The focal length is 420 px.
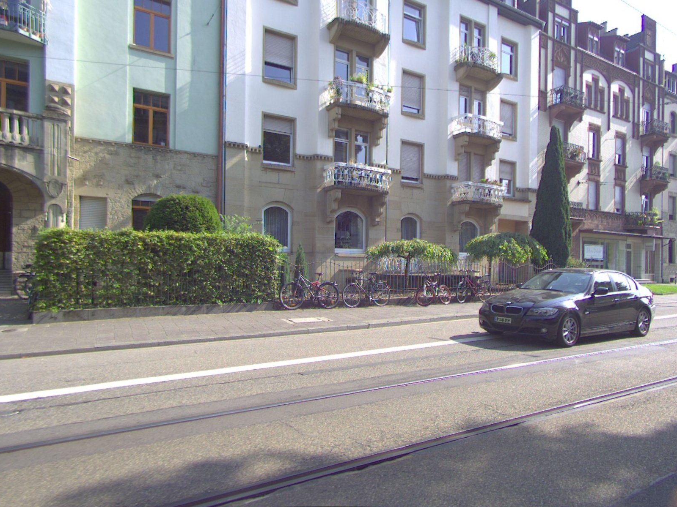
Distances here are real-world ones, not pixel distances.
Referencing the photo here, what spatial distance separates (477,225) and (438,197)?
319cm

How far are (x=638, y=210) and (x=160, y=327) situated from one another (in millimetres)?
37957

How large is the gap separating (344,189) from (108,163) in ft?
30.7

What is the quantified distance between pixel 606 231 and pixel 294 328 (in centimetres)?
2962

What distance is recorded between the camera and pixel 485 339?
8.03 meters

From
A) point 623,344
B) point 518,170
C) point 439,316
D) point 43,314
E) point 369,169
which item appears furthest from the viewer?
point 518,170

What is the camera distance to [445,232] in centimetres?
2241

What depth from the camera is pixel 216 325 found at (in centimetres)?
873

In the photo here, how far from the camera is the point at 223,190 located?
16.4 m

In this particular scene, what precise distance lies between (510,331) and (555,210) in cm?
1208

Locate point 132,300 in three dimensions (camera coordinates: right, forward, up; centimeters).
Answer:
(-480, 959, -105)

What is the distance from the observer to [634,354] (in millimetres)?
6866

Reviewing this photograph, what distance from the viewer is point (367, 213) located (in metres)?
19.8

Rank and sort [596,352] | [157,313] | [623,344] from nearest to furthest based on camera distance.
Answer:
[596,352] → [623,344] → [157,313]

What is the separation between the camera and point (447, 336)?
8248 millimetres

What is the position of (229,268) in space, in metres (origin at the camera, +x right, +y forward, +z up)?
(-2.89, 10.96, -0.37)

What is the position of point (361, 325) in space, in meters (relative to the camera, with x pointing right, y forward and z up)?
(0.53, 9.60, -1.59)

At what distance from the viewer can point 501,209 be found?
24.8 m

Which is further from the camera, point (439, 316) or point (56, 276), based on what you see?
point (439, 316)

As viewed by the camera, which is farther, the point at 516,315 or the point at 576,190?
the point at 576,190

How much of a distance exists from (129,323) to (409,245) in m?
10.4

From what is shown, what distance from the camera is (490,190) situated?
22638mm
